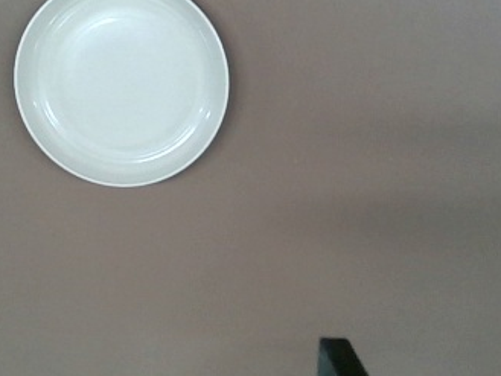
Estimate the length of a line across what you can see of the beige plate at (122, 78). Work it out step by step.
True span ~ 19.9 cm
Edge pixels: (14, 80), (229, 80)
Apparent span = 229 - 14 = 215 px
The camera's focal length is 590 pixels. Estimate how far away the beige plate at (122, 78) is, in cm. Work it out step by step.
Distance = focal length * true span / apparent span = 590 * 19.9 / 215 = 54.6 cm
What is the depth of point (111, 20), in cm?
54.9
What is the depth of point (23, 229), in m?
0.610
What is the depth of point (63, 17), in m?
0.542
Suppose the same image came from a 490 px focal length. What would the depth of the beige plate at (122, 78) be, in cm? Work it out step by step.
Distance = focal length * true span / apparent span = 490 * 19.9 / 215 = 45.4 cm
